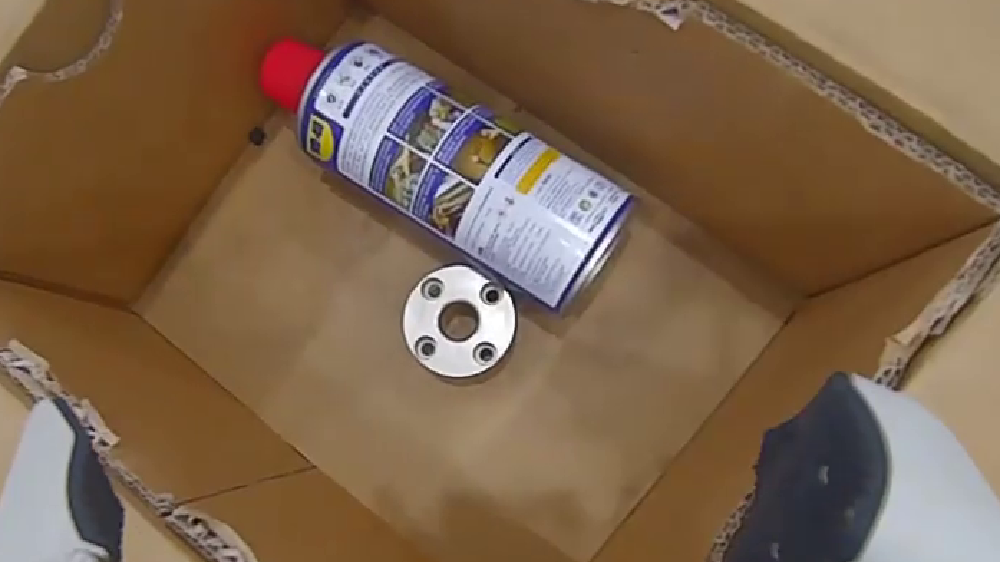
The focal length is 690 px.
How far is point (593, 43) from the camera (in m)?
0.262
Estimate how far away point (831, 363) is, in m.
0.237
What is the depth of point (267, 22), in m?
0.335
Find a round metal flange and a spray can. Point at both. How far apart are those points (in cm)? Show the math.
Round metal flange: at (458, 317), depth: about 36.3 cm
Spray can: at (541, 222), depth: about 29.7 cm
Gap across the image: about 5.0 cm
Depth gap = 36.3 - 29.7 = 6.6 cm
Distance = sqrt(gap across the image^2 + depth gap^2) = sqrt(5.0^2 + 6.6^2) = 8.3 cm
